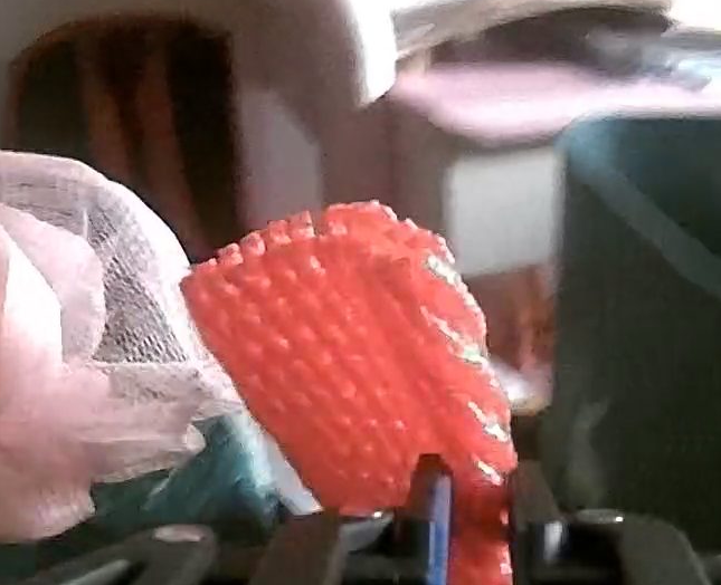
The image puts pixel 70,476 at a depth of 21 centimetres.
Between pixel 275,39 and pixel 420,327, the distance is 69 centimetres.
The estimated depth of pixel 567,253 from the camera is 34 centimetres.
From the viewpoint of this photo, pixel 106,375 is 21 centimetres away.
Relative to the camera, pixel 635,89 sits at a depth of 44 centimetres.
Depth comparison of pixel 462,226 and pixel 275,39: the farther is pixel 275,39.
